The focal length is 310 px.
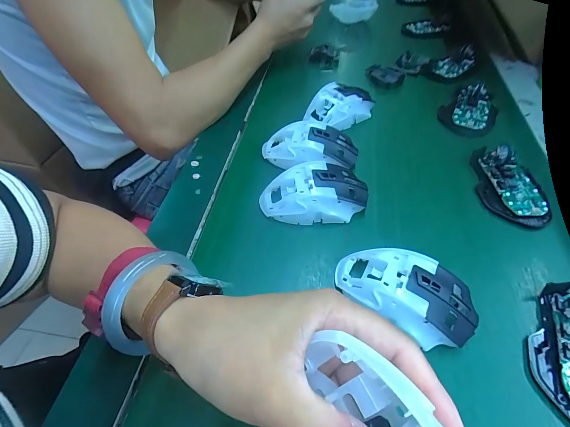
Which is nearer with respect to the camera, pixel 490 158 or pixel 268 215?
pixel 268 215

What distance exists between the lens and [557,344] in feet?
0.820

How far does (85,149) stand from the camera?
526 mm

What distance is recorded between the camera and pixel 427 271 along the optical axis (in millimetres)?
260

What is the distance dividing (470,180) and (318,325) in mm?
325

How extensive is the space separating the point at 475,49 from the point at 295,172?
0.450 meters

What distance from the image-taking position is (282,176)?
0.340 m

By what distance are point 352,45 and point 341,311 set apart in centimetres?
62.3

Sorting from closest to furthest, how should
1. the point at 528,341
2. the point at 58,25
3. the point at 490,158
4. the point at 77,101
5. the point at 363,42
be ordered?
the point at 528,341
the point at 58,25
the point at 490,158
the point at 77,101
the point at 363,42

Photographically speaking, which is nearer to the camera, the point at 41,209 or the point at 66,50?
the point at 41,209

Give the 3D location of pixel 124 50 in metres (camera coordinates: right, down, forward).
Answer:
(-0.176, -0.178, 0.338)

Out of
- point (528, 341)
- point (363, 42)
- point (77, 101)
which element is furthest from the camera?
point (363, 42)

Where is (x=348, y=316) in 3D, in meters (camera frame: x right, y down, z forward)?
(0.030, 0.049, 0.147)

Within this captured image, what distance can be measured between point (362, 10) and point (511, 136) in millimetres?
412

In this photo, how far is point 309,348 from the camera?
145 mm

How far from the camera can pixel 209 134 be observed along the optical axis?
1.407 ft

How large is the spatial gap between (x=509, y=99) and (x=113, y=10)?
54.6 centimetres

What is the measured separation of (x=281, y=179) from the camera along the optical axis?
13.37 inches

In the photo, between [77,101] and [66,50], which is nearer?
[66,50]

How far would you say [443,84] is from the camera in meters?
0.506

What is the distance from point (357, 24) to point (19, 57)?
0.600 meters

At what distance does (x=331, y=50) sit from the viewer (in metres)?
0.547

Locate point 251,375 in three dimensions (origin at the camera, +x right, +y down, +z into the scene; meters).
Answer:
(-0.014, 0.067, 0.127)
